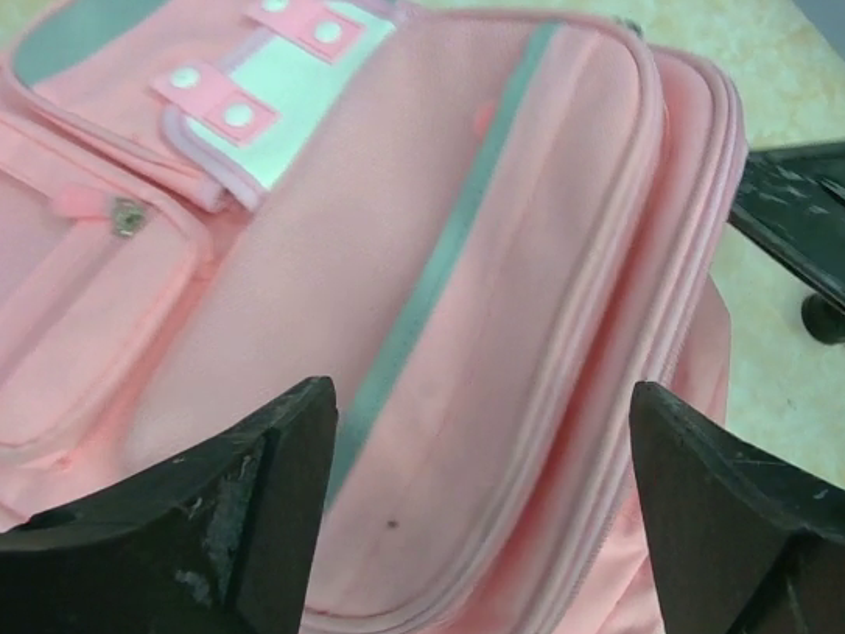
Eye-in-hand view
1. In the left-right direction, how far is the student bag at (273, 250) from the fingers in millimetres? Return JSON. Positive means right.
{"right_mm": -72}
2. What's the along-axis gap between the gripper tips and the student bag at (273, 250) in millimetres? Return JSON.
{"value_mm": 87}
